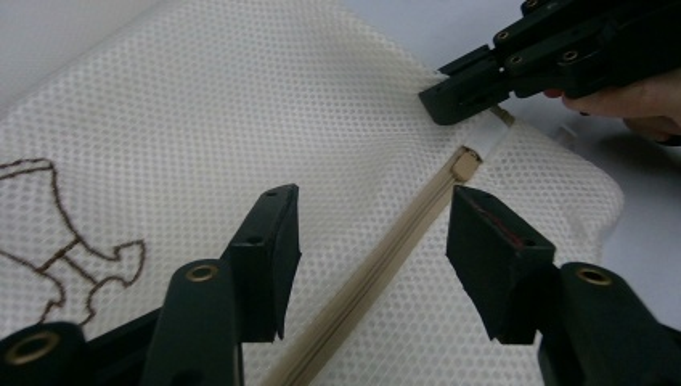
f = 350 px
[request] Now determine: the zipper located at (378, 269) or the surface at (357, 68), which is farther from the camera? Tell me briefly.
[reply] The surface at (357, 68) is the farther one.
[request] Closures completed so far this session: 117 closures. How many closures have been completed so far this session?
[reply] A total of 117 closures have been completed so far this session.
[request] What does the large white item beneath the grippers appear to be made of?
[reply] Mesh fabric
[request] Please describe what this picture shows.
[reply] The picture shows a white mesh item with a beige zipper and brown stitching, with dark gripper jaws in the foreground and another dark gripper near a hand at the upper right.
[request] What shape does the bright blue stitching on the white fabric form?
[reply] The stitching is dark brown rather than bright blue, and it forms a curved outline that is only partly in view.
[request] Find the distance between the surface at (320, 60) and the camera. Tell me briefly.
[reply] That's 21.6 centimetres.
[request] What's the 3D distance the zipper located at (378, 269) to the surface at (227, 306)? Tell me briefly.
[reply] ~10.9 centimetres
